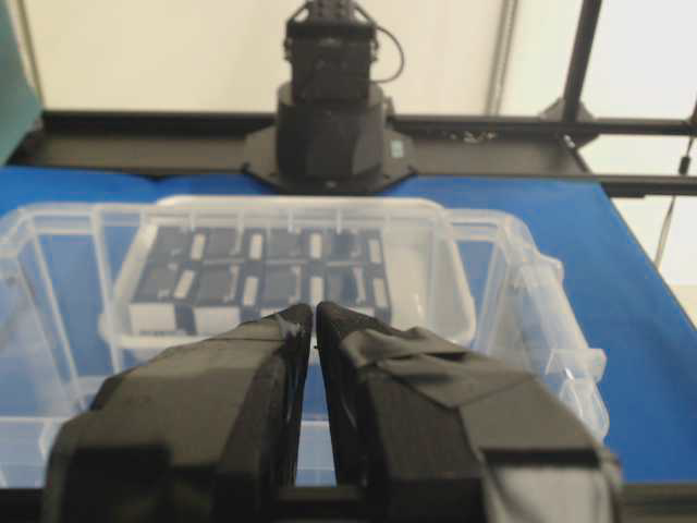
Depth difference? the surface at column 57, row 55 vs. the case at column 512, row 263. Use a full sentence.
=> The difference in camera distance, the surface at column 57, row 55 minus the case at column 512, row 263, is 1223 mm.
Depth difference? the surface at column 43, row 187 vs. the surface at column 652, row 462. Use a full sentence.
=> The difference in camera distance, the surface at column 43, row 187 minus the surface at column 652, row 462, is 315 mm.
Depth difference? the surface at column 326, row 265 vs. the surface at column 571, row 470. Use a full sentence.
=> The difference in camera distance, the surface at column 326, row 265 minus the surface at column 571, row 470, is 385 mm.
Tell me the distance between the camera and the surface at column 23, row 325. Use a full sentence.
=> The z-distance from the camera to the surface at column 23, row 325 is 410 mm.
